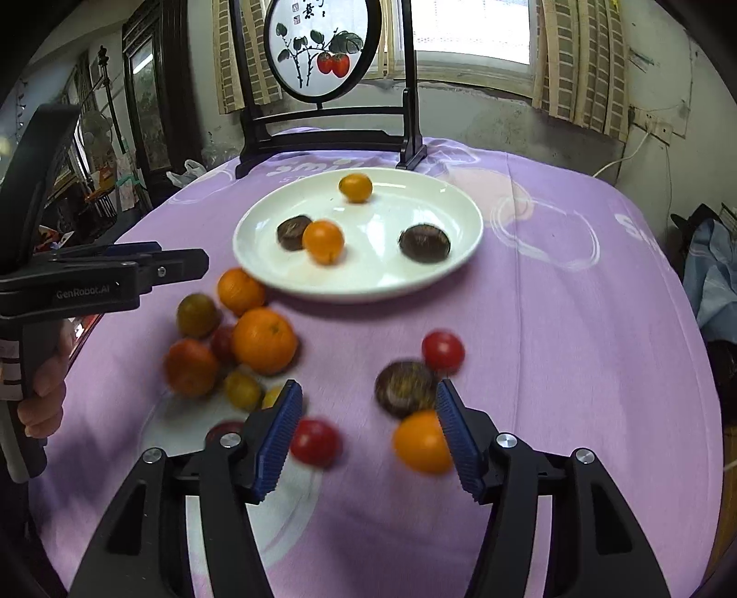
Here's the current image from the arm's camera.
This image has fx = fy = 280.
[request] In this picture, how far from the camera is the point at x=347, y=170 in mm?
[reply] 356
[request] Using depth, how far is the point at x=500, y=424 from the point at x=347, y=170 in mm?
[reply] 353
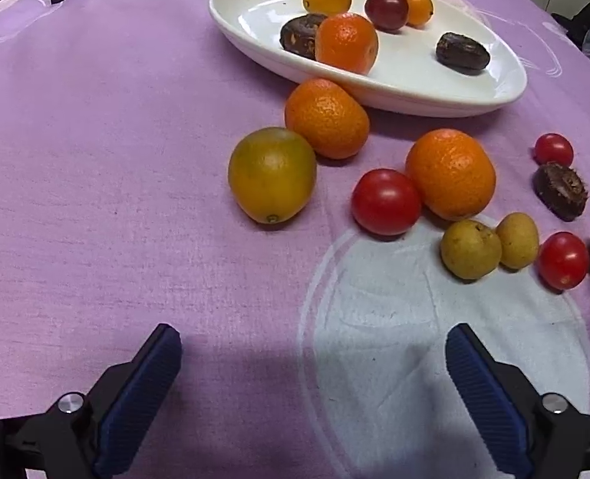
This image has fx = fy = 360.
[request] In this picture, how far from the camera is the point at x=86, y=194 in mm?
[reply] 153
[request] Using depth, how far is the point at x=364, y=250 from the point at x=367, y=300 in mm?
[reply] 23
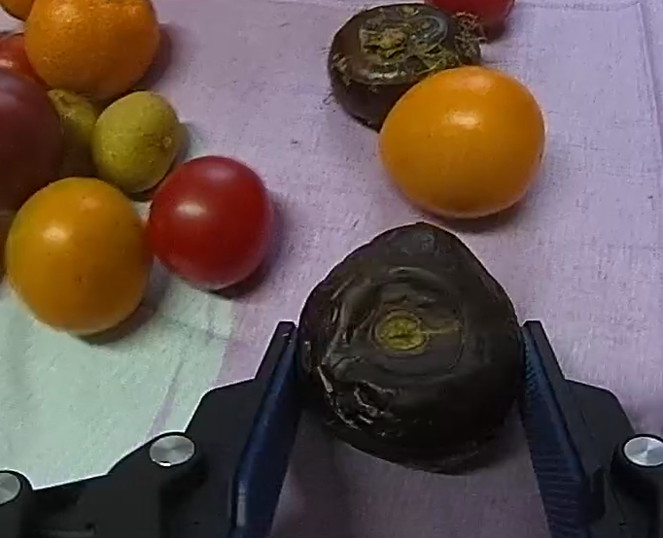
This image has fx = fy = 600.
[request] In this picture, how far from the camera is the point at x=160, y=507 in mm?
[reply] 72
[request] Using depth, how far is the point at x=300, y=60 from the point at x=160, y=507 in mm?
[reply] 144
